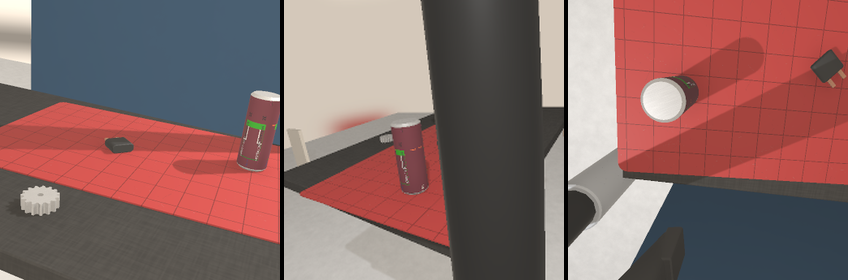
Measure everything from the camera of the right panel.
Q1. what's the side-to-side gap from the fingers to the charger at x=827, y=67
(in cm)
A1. Approximately 12.3 cm to the right.

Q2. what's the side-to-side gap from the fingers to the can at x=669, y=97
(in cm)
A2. Approximately 10.2 cm to the left.

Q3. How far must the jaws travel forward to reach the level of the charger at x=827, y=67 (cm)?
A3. 34.0 cm more.

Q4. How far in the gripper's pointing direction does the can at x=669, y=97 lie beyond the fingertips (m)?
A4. About 0.213 m, forward only.

